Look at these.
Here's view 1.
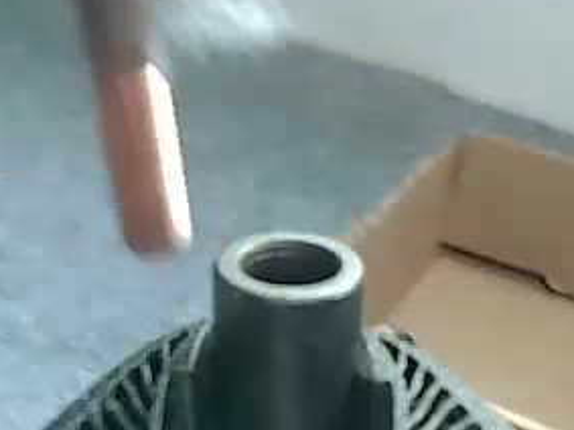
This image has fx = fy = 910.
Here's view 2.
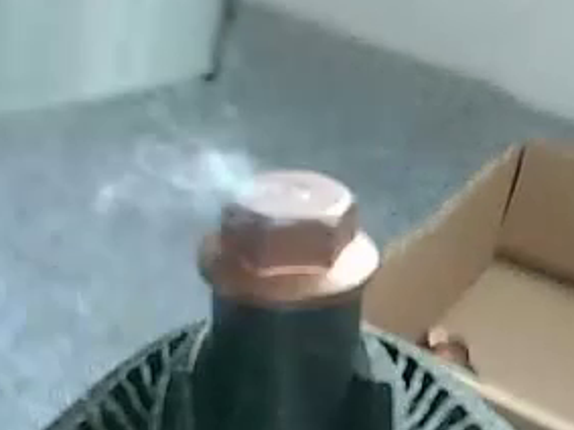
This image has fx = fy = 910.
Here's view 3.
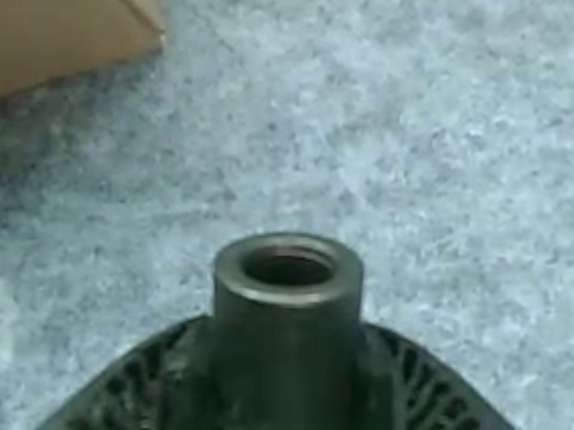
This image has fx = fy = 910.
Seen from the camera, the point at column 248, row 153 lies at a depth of 19.0 centimetres.
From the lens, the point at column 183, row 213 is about 19.1 centimetres away.
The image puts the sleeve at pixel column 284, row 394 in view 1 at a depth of 11.0 centimetres.
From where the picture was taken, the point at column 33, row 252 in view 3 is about 19.8 centimetres away.
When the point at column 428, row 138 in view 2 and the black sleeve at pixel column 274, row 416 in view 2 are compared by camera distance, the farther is the point at column 428, row 138 in view 2.
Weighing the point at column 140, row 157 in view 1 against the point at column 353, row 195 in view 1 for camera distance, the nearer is the point at column 140, row 157 in view 1.
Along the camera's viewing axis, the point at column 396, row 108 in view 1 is 52.2 centimetres out.
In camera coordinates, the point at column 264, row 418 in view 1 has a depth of 11.2 centimetres.
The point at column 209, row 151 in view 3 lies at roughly 19.2 centimetres from the camera.
